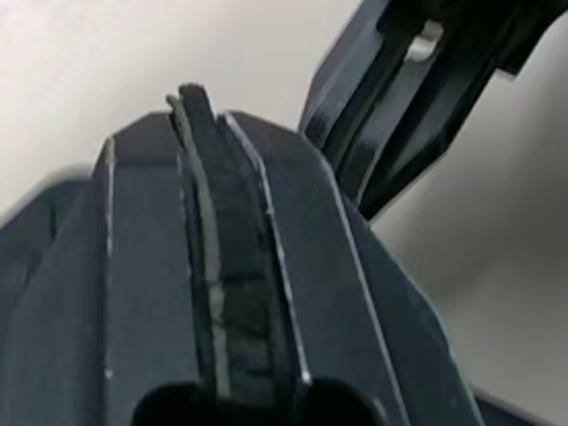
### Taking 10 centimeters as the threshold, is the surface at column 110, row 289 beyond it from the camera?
No.

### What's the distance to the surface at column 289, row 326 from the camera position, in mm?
Roughly 62 millimeters.

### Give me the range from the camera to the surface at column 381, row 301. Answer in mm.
Close to 66 millimeters.

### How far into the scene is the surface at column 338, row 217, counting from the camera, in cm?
Somewhere near 7.1 centimeters.

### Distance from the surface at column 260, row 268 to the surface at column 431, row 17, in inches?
I get 5.8 inches.

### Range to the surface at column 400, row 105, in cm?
Depth: 18.9 centimeters.

